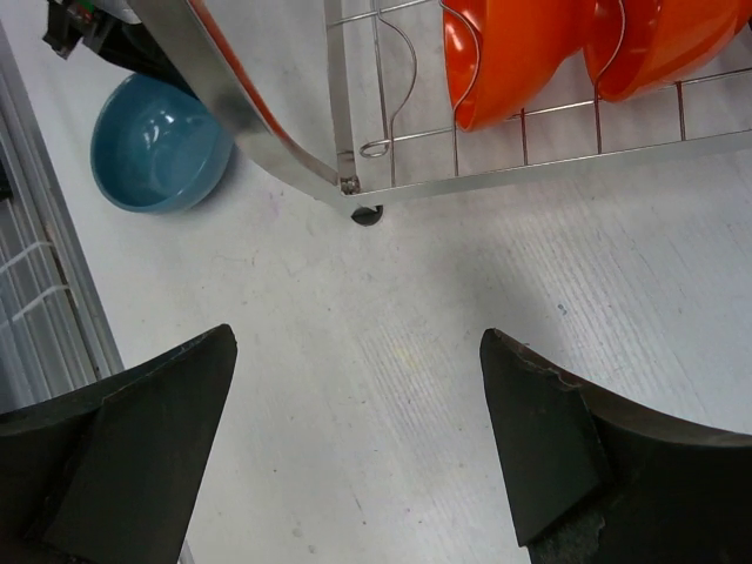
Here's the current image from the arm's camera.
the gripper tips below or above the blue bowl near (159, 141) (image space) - below
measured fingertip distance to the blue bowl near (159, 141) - 31 centimeters
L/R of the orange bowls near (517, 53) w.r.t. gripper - right
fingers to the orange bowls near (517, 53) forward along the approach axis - 11 centimeters
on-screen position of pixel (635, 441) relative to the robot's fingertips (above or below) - below
